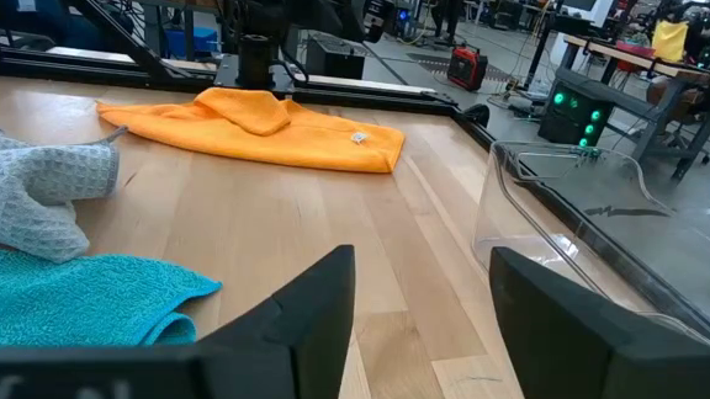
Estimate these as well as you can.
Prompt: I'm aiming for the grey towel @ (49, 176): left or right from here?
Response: left

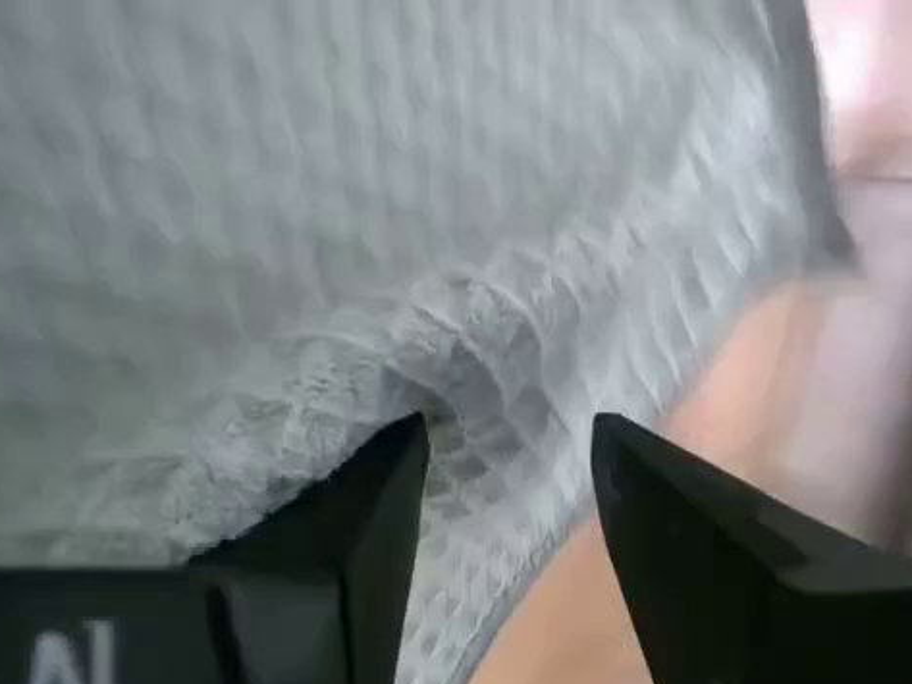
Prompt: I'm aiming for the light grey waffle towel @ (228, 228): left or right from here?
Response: left

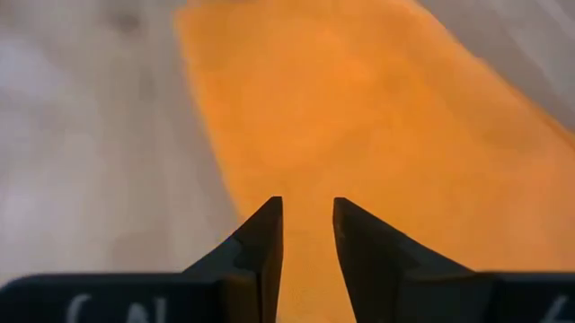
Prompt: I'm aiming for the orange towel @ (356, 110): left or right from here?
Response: right

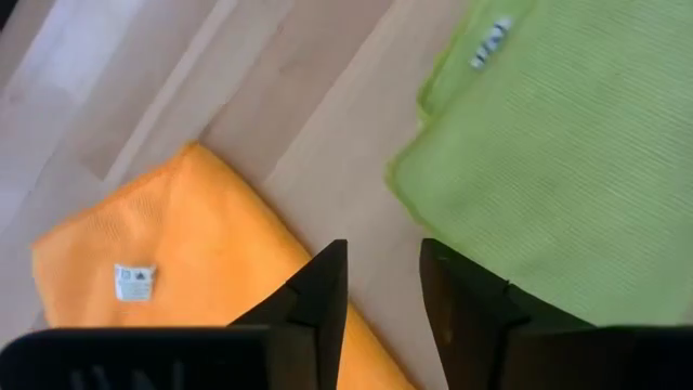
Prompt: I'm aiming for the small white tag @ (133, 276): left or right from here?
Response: left

